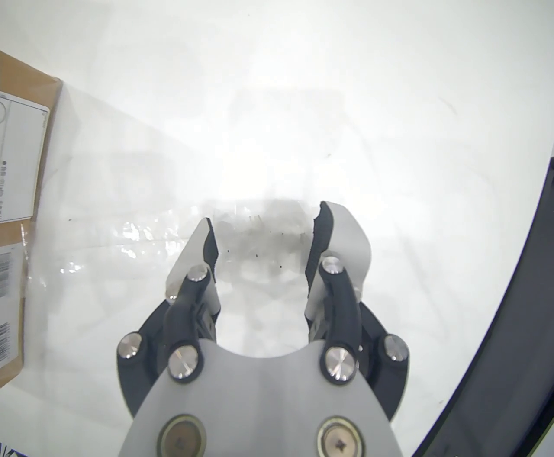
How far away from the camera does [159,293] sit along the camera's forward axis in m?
0.140

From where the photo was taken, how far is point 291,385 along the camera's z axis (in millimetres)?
52

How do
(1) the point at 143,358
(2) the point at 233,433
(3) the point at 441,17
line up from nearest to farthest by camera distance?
(2) the point at 233,433, (1) the point at 143,358, (3) the point at 441,17

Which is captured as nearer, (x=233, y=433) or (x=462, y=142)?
(x=233, y=433)

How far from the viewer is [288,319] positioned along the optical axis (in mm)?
144

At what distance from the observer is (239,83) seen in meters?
0.122

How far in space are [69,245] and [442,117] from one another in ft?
0.870

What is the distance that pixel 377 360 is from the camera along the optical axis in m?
0.065

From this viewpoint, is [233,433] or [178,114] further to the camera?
[178,114]

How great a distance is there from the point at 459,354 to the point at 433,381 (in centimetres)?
3.0

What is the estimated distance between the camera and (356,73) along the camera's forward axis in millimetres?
122

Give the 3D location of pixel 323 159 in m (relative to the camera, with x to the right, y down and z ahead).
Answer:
(0.033, -0.039, 0.129)

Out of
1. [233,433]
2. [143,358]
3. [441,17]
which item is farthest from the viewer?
[441,17]

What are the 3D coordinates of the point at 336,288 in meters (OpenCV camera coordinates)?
(0.024, 0.025, 0.075)

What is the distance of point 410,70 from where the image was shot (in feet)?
0.401

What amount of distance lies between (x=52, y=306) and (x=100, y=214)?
8.4 cm

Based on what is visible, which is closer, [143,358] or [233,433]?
[233,433]

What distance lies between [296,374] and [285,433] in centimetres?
1.3

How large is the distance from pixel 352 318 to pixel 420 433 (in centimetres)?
21.4

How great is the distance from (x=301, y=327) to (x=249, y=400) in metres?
0.104

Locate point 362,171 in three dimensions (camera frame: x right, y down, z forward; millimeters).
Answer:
(59, -32, 130)

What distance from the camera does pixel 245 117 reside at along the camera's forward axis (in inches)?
4.91

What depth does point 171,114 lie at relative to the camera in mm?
123
